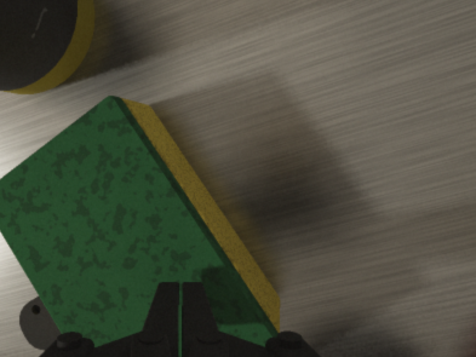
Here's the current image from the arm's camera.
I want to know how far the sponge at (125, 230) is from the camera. 13.3 cm
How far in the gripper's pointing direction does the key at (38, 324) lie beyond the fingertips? 5.5 cm
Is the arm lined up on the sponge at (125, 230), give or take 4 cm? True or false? true
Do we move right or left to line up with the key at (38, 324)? left
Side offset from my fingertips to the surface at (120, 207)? 1.9 cm left
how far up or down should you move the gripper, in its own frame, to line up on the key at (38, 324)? 2.7 cm down
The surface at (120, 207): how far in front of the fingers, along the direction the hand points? 1.1 cm
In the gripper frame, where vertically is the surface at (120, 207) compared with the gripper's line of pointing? 2.8 cm up
